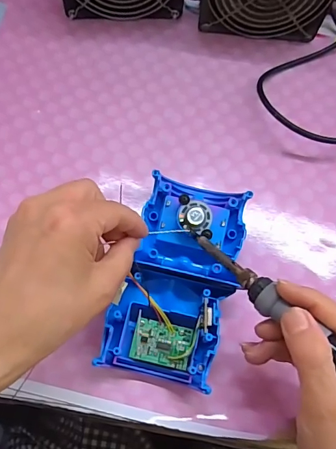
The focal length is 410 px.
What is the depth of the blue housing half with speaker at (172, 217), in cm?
32.8
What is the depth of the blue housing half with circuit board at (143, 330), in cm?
30.5
